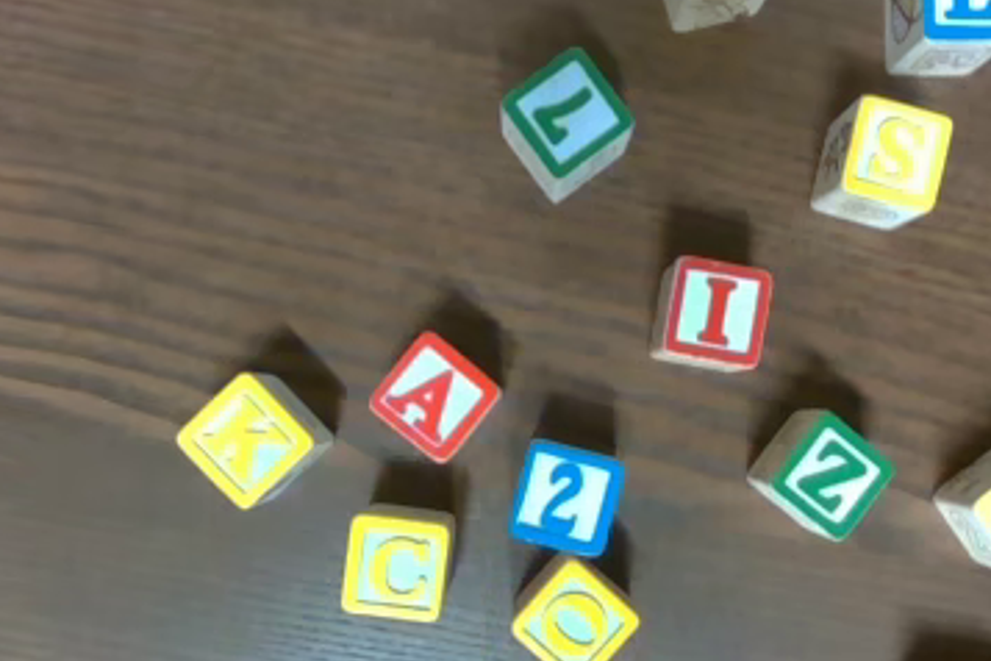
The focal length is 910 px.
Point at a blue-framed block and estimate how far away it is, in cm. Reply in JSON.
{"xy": [553, 534], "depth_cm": 27.4}
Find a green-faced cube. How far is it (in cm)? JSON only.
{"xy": [564, 118], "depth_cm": 26.8}
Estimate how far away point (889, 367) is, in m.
0.308
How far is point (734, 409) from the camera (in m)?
0.306
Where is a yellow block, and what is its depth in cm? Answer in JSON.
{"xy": [578, 620], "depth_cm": 27.6}
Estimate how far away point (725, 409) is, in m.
0.306
